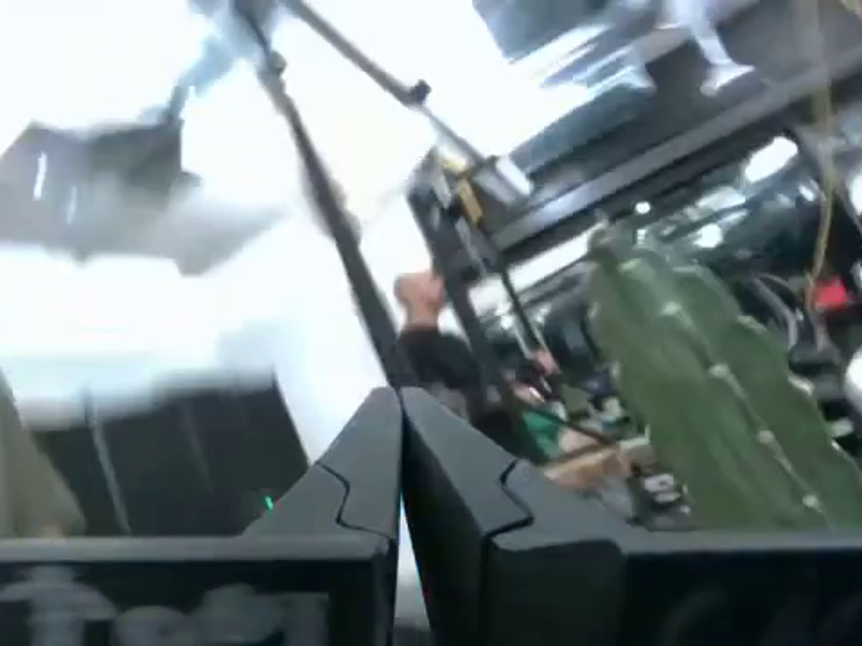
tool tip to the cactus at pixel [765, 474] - 21.8 cm
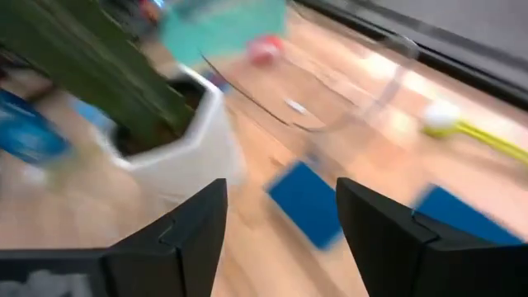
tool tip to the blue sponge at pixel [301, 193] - 23.4 cm
